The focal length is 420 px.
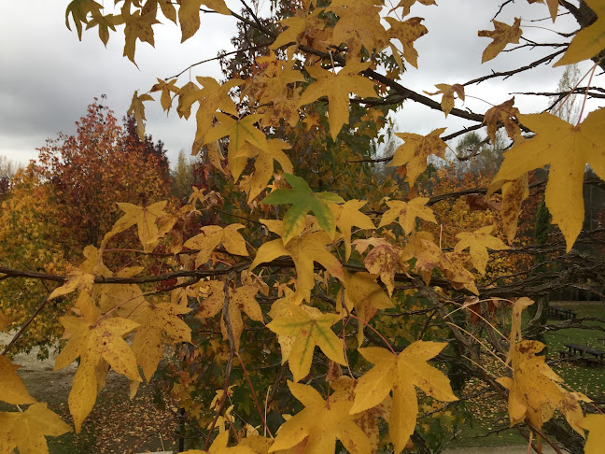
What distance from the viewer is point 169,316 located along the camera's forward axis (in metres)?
0.97

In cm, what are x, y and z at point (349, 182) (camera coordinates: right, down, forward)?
(41, -39, 368)

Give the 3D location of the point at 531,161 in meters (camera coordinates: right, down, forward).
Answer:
(0.36, -0.10, 0.65)

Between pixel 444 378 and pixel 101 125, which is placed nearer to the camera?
pixel 444 378

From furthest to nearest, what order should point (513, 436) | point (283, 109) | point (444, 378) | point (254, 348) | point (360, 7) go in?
point (513, 436), point (254, 348), point (283, 109), point (360, 7), point (444, 378)

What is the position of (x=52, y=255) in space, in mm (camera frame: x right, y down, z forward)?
(-5384, 614, 9031)

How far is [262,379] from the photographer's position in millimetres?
3248

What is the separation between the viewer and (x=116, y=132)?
43.6 ft

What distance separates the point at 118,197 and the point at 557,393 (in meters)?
11.5

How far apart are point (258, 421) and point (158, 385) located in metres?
1.26

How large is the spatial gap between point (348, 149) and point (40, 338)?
7.78 metres

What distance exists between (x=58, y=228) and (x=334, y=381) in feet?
38.4

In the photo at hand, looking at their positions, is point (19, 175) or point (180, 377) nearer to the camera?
point (180, 377)

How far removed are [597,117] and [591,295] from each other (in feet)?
76.0

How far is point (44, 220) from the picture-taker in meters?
10.7

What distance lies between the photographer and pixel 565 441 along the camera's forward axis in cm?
163

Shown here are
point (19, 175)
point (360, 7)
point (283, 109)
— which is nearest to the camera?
point (360, 7)

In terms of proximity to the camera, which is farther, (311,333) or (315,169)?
(315,169)

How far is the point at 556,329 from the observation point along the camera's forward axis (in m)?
2.06

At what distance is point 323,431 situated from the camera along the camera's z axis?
74cm

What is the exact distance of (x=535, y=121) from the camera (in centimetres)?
65

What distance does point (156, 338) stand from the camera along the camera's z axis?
37.4 inches

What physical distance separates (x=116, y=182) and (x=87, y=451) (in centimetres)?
678
